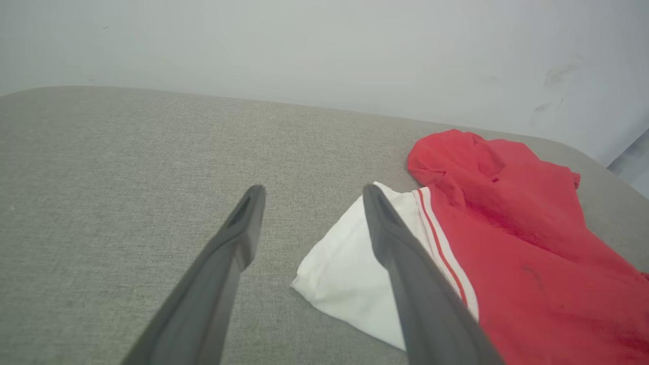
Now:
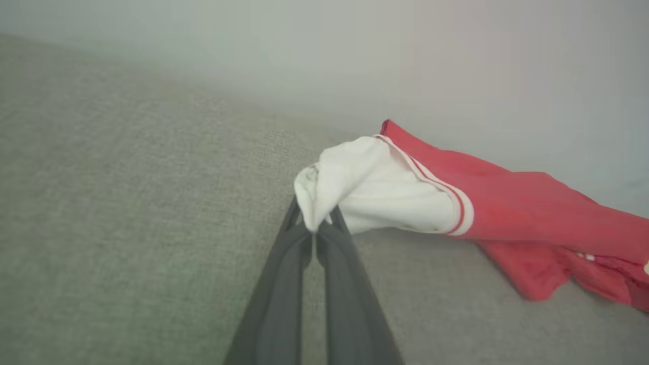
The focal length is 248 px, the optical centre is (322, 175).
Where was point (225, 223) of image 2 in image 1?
[202, 127]
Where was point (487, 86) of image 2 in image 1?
[364, 53]
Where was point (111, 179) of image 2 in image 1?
[147, 121]
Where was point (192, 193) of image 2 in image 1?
[185, 121]
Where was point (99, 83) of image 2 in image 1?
[126, 94]
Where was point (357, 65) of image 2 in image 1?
[277, 62]
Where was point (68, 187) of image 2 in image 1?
[129, 124]
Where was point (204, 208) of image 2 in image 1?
[192, 124]
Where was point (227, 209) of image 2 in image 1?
[203, 124]
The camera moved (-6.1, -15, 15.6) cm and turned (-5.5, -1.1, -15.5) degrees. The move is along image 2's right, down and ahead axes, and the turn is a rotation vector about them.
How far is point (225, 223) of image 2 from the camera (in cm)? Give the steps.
Match in image 1: (202, 127)
Lens distortion: small
With the camera's turn undone = (202, 127) rotated by (5.5, 1.1, 15.5) degrees = (225, 72)
Shift in y = 72 - 223 = -151 px
Pixels from centre = 72 - 175 = -103 px
Depth = (focal length * move down - pixels from centre * move ahead) / shift = (248 * (-15) - (-103) * 15.6) / (-151) = (-3720 - (-1606.8)) / (-151) = -2113.2 / (-151) = 14.0 cm
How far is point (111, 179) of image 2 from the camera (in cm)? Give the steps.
Match in image 1: (147, 121)
Lens distortion: small
With the camera's turn undone = (147, 121) rotated by (5.5, 1.1, 15.5) degrees = (172, 51)
Shift in y = 51 - 179 = -128 px
Pixels from centre = 51 - 175 = -124 px
Depth = (focal length * move down - pixels from centre * move ahead) / shift = (248 * (-15) - (-124) * 15.6) / (-128) = (-3720 - (-1934.4)) / (-128) = -1785.6 / (-128) = 13.9 cm
